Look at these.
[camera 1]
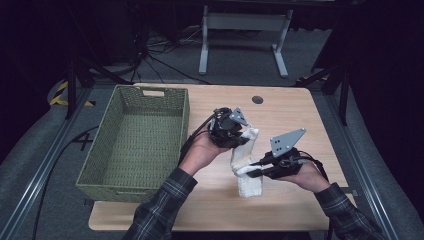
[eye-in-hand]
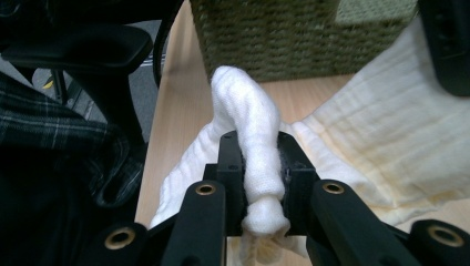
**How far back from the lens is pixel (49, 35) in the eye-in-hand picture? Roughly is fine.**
The range from the camera to pixel (49, 35) in the eye-in-hand picture is 14 in.

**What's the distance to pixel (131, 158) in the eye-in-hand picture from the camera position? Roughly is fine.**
Relative to the camera, pixel (131, 158) in the eye-in-hand picture sits at a depth of 13 in.

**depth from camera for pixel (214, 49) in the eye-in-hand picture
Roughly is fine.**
Pixel (214, 49) in the eye-in-hand picture has a depth from the camera of 11 in.

